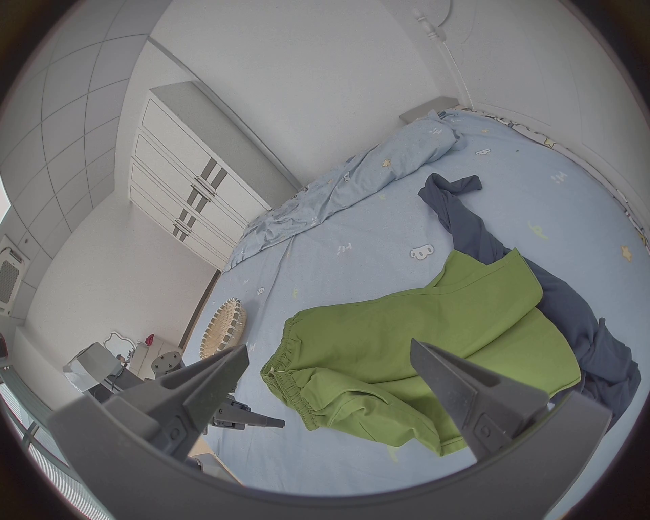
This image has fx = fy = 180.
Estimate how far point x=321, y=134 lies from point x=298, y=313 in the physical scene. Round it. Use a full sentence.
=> Point x=298, y=313 and point x=321, y=134 are 151 centimeters apart.
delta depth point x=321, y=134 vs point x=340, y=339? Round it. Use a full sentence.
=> Relative to the camera, point x=321, y=134 is deeper than point x=340, y=339 by 102 centimeters.
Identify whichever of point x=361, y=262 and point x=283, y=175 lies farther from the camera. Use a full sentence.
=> Comparing point x=283, y=175 and point x=361, y=262, the more distant object is point x=283, y=175.
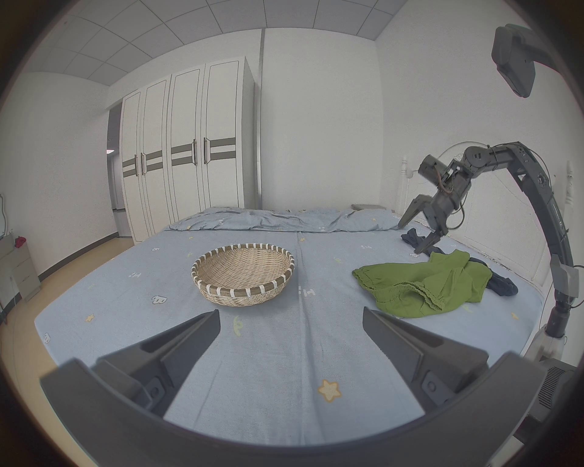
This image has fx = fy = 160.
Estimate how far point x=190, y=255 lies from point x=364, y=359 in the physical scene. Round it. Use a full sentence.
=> Point x=364, y=359 and point x=190, y=255 are 67 centimeters apart.
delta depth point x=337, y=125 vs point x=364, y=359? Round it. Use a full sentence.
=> Relative to the camera, point x=337, y=125 is deeper than point x=364, y=359 by 139 centimeters.
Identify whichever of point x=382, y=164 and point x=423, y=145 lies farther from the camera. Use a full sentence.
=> Comparing point x=423, y=145 and point x=382, y=164, the more distant object is point x=382, y=164.
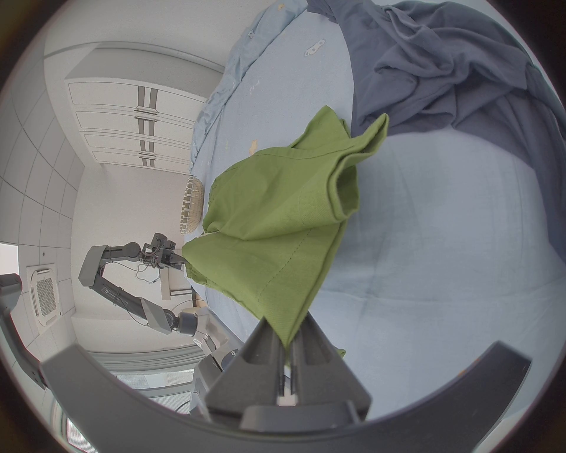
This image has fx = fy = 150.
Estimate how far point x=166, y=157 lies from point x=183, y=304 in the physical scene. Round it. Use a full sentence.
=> Point x=183, y=304 and point x=166, y=157 are 297 centimeters apart.
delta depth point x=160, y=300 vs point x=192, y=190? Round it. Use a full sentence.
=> Relative to the camera, point x=160, y=300 is deeper than point x=192, y=190 by 192 centimeters.
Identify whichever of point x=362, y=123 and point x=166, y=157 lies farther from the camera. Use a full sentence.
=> Comparing point x=166, y=157 and point x=362, y=123, the more distant object is point x=166, y=157.
